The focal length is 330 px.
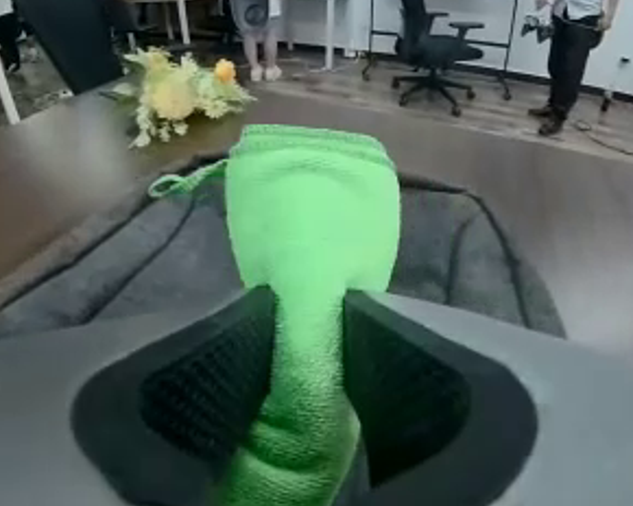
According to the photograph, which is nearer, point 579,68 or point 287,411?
point 287,411

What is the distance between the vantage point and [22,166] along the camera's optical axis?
0.369 meters

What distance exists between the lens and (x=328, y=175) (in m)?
0.118

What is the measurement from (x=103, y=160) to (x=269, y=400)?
1.356 ft

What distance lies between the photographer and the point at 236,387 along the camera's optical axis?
9.8cm

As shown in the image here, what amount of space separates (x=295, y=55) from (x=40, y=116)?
3.120 m

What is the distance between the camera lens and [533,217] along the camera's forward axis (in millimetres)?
313

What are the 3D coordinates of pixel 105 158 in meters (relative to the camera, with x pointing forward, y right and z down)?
(0.392, -0.289, -0.110)

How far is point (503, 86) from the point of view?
7.661 feet

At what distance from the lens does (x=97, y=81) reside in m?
0.954

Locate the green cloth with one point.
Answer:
(306, 217)

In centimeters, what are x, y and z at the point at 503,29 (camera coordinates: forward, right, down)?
(209.5, 163.4, -175.1)

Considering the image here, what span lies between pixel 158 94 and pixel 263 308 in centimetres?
45.1

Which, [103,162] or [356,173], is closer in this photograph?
[356,173]

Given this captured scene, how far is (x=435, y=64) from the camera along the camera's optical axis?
1867 mm

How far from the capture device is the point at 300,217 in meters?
0.115

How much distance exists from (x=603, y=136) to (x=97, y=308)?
109.10 inches

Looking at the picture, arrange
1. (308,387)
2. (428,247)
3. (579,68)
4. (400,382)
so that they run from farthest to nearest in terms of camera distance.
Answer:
(579,68), (428,247), (308,387), (400,382)
